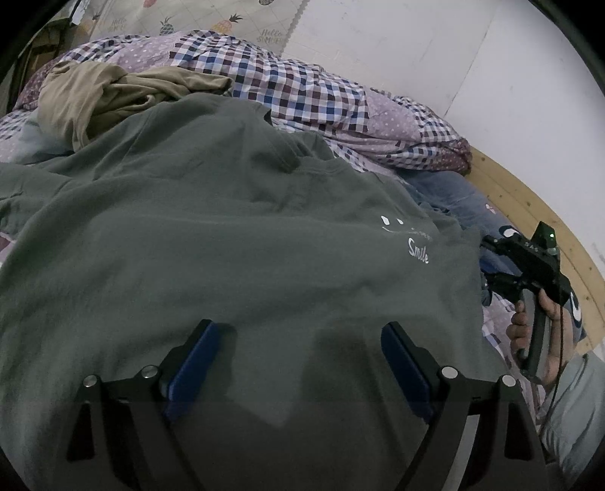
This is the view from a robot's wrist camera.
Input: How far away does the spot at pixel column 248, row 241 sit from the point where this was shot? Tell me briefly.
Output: The spot at pixel column 248, row 241 sits 14.7 centimeters from the camera.
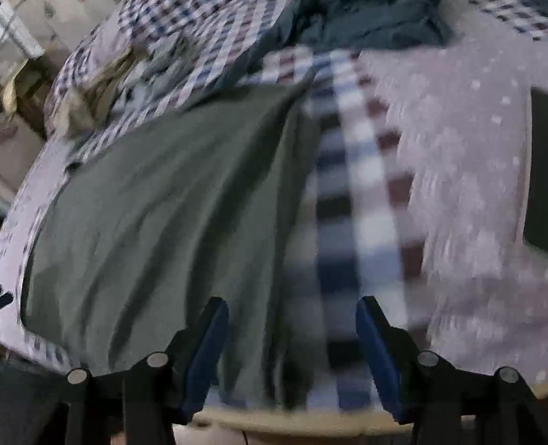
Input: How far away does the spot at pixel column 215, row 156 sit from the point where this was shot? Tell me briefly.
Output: The spot at pixel column 215, row 156 sits 23.4 centimeters from the camera.
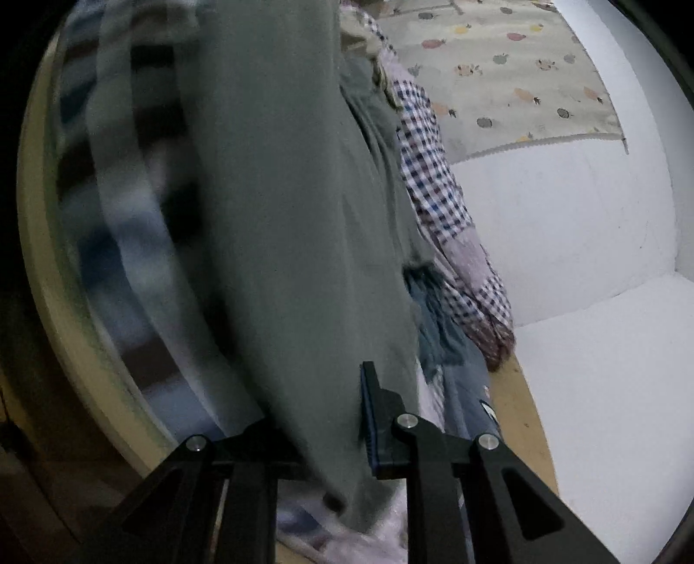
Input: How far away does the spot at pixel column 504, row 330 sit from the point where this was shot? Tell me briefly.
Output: The spot at pixel column 504, row 330 sits 102.4 centimeters from the camera.
